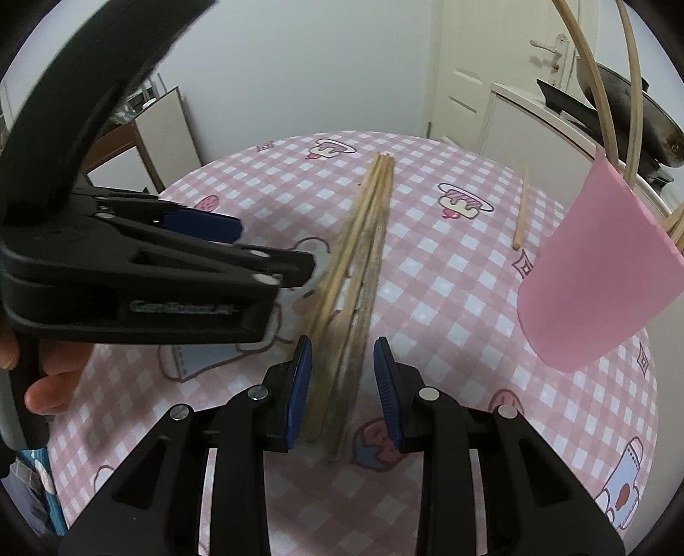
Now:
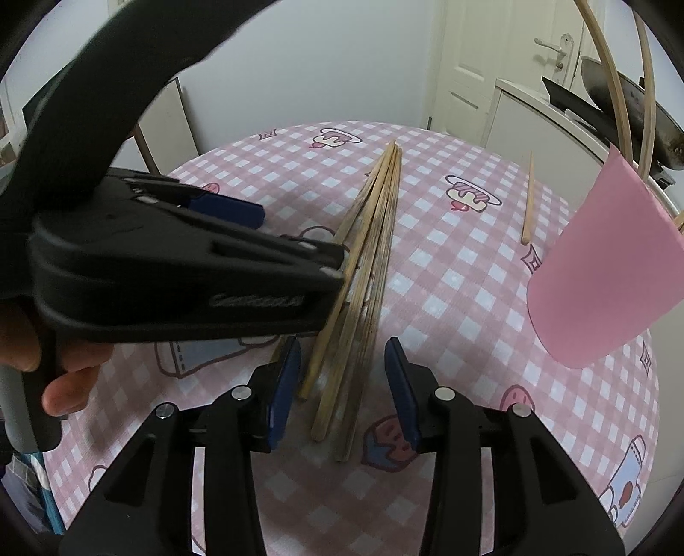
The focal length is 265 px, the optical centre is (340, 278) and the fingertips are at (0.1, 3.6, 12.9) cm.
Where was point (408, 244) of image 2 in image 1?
[398, 253]
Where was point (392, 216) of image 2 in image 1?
[383, 226]
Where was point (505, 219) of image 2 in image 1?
[496, 225]
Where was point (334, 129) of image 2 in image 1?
[330, 140]
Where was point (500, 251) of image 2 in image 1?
[491, 257]
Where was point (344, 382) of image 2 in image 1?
[335, 387]
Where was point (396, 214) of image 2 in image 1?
[387, 223]
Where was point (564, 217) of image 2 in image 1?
[558, 221]
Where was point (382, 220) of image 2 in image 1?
[373, 230]
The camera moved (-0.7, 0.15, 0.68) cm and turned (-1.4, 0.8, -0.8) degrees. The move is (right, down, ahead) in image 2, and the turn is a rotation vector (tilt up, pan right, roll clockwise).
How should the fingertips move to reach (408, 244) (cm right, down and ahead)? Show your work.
Match in image 1: (398, 253)
Lens distortion: small
Without the rotation = (398, 253) rotated by (1.4, -0.8, 0.8) degrees = (395, 247)
Shift in x = 395 − 408 = -13 px
Pixels from centre = 395 − 340 = 55 px
Depth = (focal length × move right − pixels from centre × move ahead) ÷ shift = (265 × (-0.7) − 55 × 0.68) ÷ (-13) = (-185.5 − 37.4) ÷ (-13) = -222.9 ÷ (-13) = 17.1 cm
Right of the camera = (x − centre x) × depth ÷ focal length = (408 − 340) × 17.1 ÷ 265 = 4.4 cm
Down from the camera = (y − centre y) × depth ÷ focal length = (244 − 278) × 17.1 ÷ 265 = -2.2 cm
From the fingertips = (right, down, depth) − fingertips = (4.4, -2.2, 17.1) − (0.1, 3.6, 12.9) = (4.3, -5.8, 4.2) cm
If I closed now, would that point be between the fingertips? no
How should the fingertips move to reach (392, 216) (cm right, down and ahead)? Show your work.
Match in image 1: (383, 226)
Lens distortion: small
Without the rotation = (383, 226) rotated by (1.4, -0.8, 0.8) degrees = (380, 220)
Shift in x = 380 − 392 = -12 px
Pixels from centre = 380 − 340 = 40 px
Depth = (focal length × move right − pixels from centre × move ahead) ÷ shift = (265 × (-0.7) − 40 × 0.68) ÷ (-12) = (-185.5 − 27.2) ÷ (-12) = -212.7 ÷ (-12) = 17.7 cm
Right of the camera ≈ 3.6 cm
Down from the camera ≈ -4.3 cm
From the fingertips = (right, down, depth) − fingertips = (3.6, -4.3, 17.7) − (0.1, 3.6, 12.9) = (3.5, -7.9, 4.8) cm
If I closed now, would that point be between the fingertips? no
